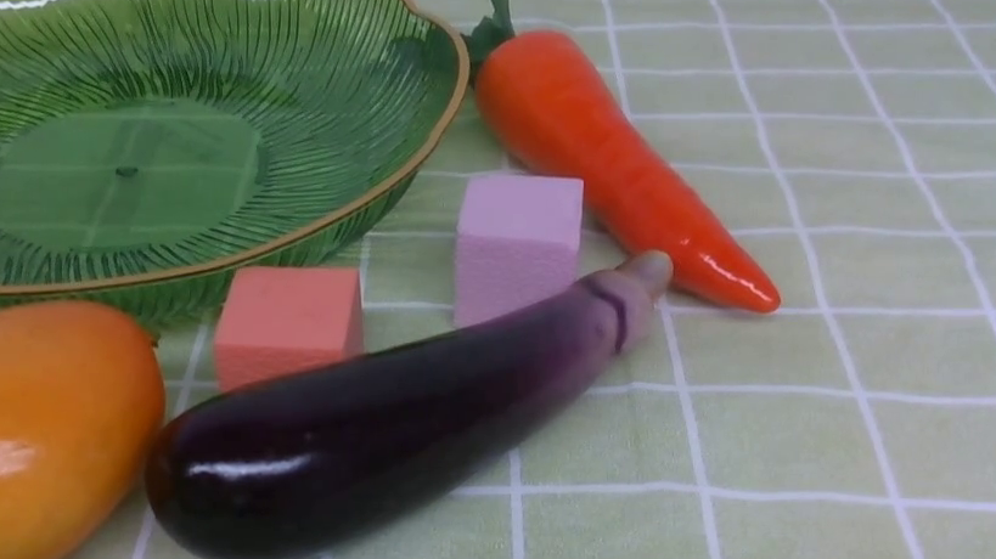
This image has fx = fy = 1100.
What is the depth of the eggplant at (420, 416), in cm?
27.0
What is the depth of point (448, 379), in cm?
26.6
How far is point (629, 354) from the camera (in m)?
0.320
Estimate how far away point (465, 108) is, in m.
0.430
